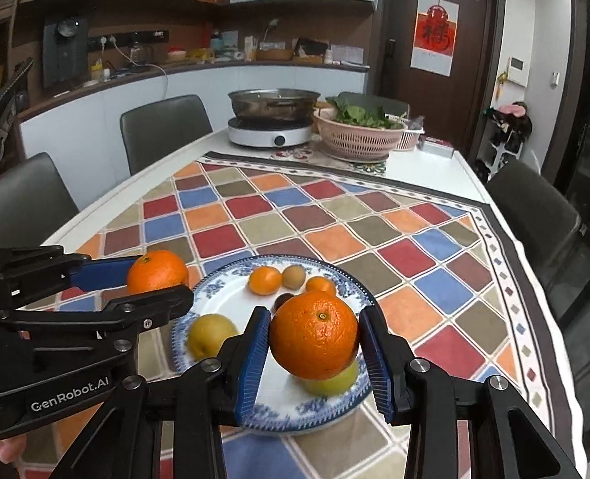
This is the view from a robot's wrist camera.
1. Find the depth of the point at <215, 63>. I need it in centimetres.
141.8 centimetres
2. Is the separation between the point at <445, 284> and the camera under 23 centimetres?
no
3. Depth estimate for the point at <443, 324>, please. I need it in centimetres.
27.6 centimetres
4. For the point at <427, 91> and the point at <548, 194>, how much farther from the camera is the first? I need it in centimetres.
133.4 centimetres
